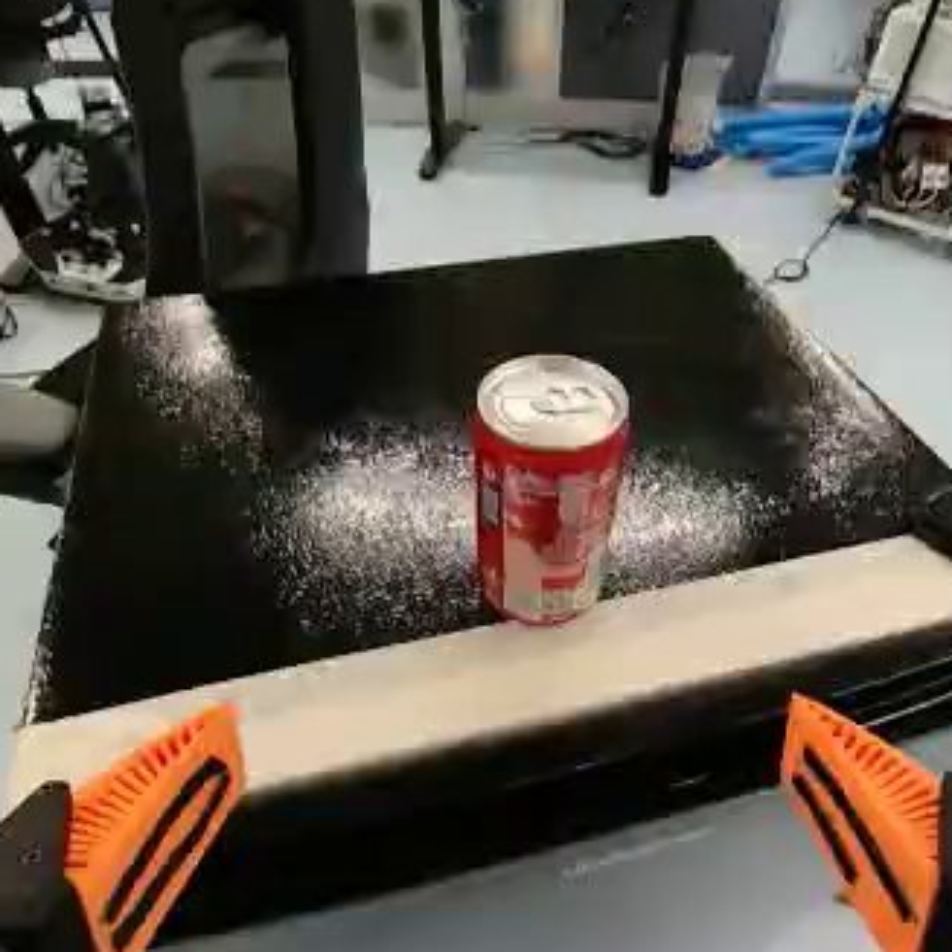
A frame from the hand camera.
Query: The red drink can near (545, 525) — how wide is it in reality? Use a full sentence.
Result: The red drink can near (545, 525) is approximately 2.1 inches in width.
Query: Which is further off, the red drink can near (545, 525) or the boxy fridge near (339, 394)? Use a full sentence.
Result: When the red drink can near (545, 525) and the boxy fridge near (339, 394) are compared by camera distance, the farther is the boxy fridge.
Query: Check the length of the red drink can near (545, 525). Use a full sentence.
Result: End to end, the red drink can near (545, 525) spans about 4.4 inches.
